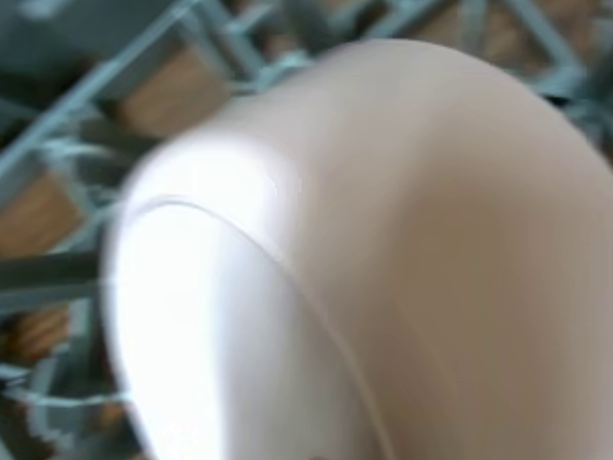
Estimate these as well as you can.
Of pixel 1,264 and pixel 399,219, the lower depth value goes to pixel 399,219.
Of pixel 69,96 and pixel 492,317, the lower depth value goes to pixel 492,317.
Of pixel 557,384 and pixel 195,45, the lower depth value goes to pixel 557,384.
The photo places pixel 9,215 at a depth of 23.7 cm.
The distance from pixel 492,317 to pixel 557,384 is 1.4 cm.
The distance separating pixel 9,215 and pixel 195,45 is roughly 9.1 cm.
